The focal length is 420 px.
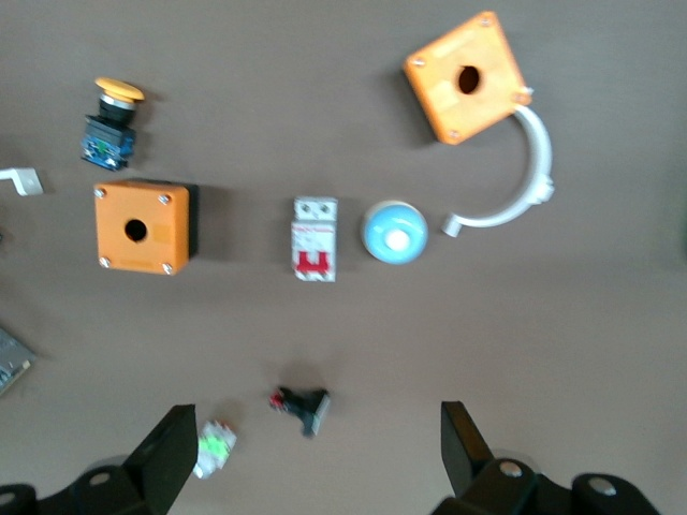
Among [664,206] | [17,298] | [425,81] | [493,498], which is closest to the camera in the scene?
[493,498]

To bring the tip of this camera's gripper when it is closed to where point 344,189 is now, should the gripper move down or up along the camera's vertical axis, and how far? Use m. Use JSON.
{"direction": "up", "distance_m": 0.130}

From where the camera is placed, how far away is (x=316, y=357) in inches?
18.85

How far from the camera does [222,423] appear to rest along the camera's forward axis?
509 millimetres

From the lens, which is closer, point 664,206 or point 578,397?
point 664,206

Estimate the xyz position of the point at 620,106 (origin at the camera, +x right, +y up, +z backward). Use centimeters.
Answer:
(26.2, 14.6, -39.2)

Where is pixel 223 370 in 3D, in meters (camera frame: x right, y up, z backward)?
(-0.144, -0.131, -0.487)

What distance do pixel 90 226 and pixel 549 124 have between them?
480 millimetres

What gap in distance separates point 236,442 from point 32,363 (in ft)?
0.857

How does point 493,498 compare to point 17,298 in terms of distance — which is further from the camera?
point 17,298

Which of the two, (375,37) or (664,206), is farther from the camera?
(664,206)

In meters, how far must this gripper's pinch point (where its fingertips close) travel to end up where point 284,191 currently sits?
0.294

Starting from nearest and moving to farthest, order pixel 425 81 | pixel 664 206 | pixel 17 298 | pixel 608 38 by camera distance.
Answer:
1. pixel 425 81
2. pixel 608 38
3. pixel 664 206
4. pixel 17 298

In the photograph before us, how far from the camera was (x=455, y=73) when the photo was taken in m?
0.332

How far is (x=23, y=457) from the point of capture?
53.4 centimetres

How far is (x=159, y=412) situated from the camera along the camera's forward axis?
19.97 inches

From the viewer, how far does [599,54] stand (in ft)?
1.246

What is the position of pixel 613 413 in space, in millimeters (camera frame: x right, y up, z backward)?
(319, -185, -491)

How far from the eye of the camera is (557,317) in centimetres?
45.6

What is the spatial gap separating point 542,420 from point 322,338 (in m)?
0.284

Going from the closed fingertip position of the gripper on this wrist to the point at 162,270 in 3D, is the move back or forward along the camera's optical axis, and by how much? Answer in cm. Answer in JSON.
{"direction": "forward", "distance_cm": 21.8}

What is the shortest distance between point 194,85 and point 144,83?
0.049 meters

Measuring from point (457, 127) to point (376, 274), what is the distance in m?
0.173

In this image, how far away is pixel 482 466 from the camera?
0.112 m

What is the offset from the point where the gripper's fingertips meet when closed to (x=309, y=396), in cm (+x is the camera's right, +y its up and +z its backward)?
(-3.1, -9.9, -31.7)

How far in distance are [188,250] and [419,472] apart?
15.38 inches

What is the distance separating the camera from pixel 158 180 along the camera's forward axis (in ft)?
1.386
